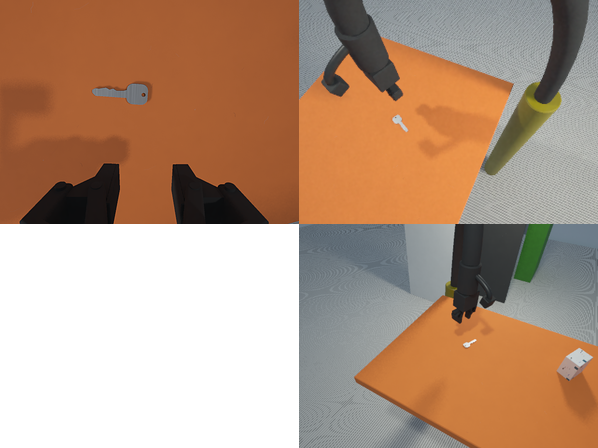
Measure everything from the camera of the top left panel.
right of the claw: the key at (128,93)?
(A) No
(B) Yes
A
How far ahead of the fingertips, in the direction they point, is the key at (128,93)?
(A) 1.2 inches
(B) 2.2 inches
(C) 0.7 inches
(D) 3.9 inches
D
